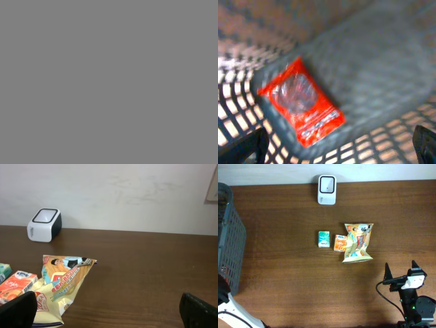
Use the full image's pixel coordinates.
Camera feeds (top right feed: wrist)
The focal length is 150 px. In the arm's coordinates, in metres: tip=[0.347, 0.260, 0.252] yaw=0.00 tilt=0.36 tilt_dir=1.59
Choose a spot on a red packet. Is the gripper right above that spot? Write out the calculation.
Red packet: at (301, 108)
Where the gripper would land: (342, 88)
Gap right in the picture: about -0.085 m
Gap up in the picture: about -0.041 m
Picture right, in the arm's axes = (cos(yaw), sin(yaw)) = (cos(0.00), sin(0.00)) = (1.000, 0.000)
Picture up, in the arm's axes = (-sin(yaw), cos(yaw)) = (0.000, 1.000)
Move = gap right * picture right + gap up * picture up = -0.085 * (1.000, 0.000) + (-0.041) * (0.000, 1.000) = (-0.085, -0.041) m
Goal = tip + move = (0.347, 0.260) + (-0.085, -0.041) = (0.262, 0.219) m
Length of the move = sqrt((-0.085)^2 + (-0.041)^2) = 0.094 m
Lined up (within 0.02 m)? 0.094 >= 0.02, so no
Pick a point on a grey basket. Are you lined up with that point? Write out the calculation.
Grey basket: at (391, 68)
Where the gripper would land: (342, 88)
Gap right in the picture: about 0.100 m
Gap up in the picture: about 0.043 m
Picture right, in the arm's axes = (cos(yaw), sin(yaw)) = (cos(0.00), sin(0.00)) = (1.000, 0.000)
Picture up, in the arm's axes = (-sin(yaw), cos(yaw)) = (0.000, 1.000)
Move = gap right * picture right + gap up * picture up = 0.100 * (1.000, 0.000) + 0.043 * (0.000, 1.000) = (0.100, 0.043) m
Goal = tip + move = (0.347, 0.260) + (0.100, 0.043) = (0.447, 0.303) m
Length of the move = sqrt(0.100^2 + 0.043^2) = 0.109 m
Lined up (within 0.02 m)? 0.109 >= 0.02, so no
